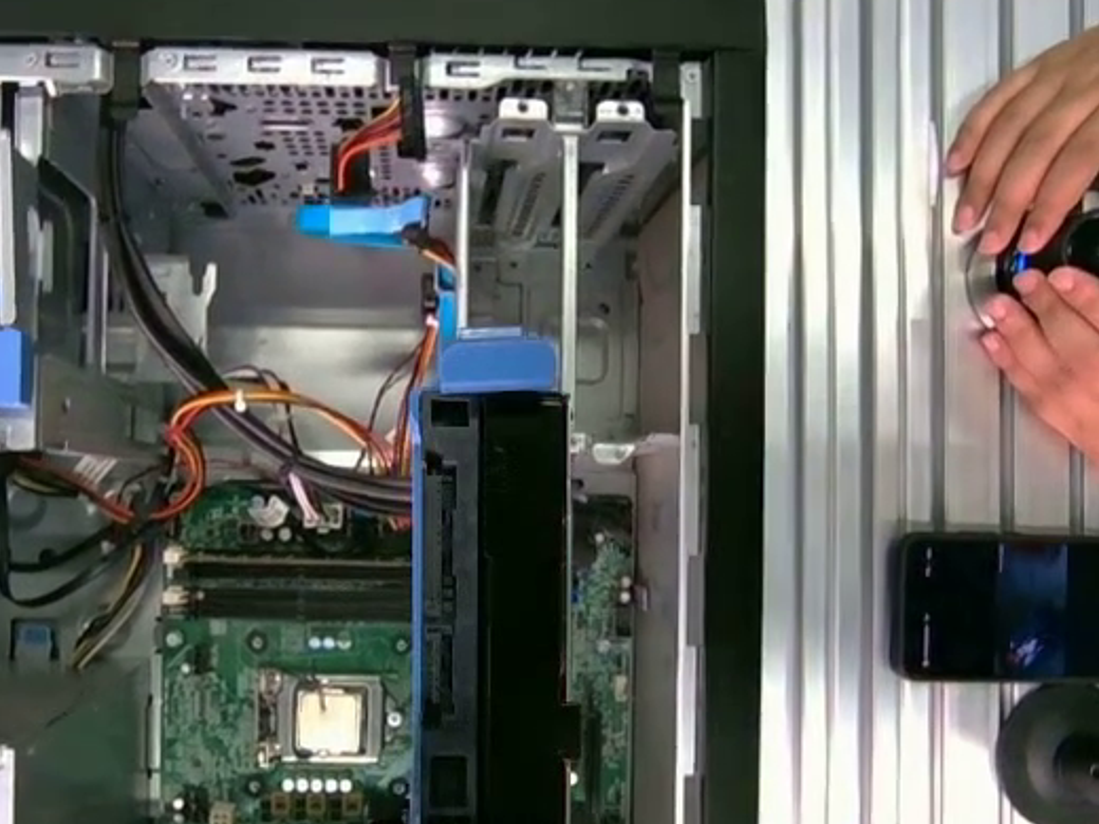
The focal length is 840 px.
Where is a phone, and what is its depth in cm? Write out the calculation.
Pixel: (992, 607)
Edge pixels: (1000, 535), (1000, 681)
Size in the image = 681 − 535 = 146 px
Physical size ≈ 7.8 cm
Distance from the camera = focal length × physical size / size in the image = 840 × 7.8 / 146 = 44.9 cm
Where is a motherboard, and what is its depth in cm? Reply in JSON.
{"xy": [282, 706], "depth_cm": 42.7}
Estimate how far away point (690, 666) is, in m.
0.286
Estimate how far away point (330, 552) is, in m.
0.418
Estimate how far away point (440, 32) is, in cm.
28.1
